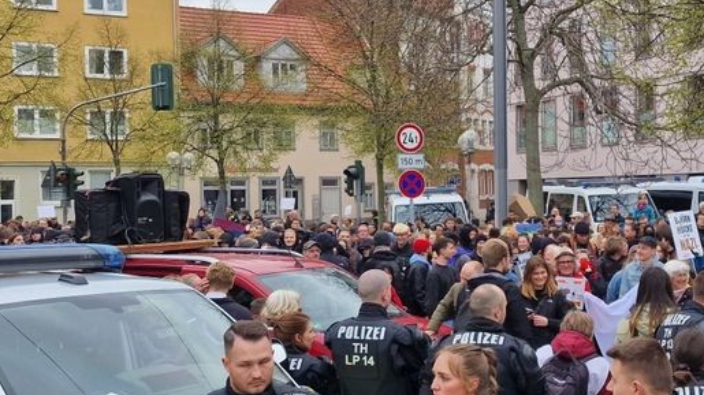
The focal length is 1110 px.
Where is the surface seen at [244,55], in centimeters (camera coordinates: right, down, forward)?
(-389, -526, 4235)

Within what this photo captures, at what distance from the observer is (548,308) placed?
785 centimetres

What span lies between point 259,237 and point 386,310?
10131mm

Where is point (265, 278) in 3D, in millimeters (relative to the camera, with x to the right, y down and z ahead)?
(-686, 662, 9337)

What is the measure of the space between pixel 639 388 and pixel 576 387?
2.23 meters

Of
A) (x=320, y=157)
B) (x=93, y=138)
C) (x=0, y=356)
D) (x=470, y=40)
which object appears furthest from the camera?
(x=320, y=157)

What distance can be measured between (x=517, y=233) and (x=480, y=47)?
41.9 feet

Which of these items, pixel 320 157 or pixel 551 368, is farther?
pixel 320 157

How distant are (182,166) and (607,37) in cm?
1966

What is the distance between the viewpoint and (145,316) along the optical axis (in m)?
5.21

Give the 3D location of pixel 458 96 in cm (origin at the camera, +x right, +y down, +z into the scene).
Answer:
(281, -265, 2913)

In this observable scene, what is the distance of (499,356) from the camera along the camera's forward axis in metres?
5.86

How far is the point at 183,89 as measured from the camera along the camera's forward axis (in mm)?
42989

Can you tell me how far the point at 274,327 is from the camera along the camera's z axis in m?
6.88

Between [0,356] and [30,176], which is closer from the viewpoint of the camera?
[0,356]

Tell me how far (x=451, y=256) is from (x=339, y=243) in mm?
6237

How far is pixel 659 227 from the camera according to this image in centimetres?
1585

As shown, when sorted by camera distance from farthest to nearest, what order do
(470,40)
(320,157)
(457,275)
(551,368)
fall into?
1. (320,157)
2. (470,40)
3. (457,275)
4. (551,368)

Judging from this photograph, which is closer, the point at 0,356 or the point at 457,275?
the point at 0,356

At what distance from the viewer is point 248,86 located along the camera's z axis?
41933mm

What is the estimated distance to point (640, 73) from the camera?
26561 mm

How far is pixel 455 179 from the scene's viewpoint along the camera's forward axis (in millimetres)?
49017

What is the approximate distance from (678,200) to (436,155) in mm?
8016
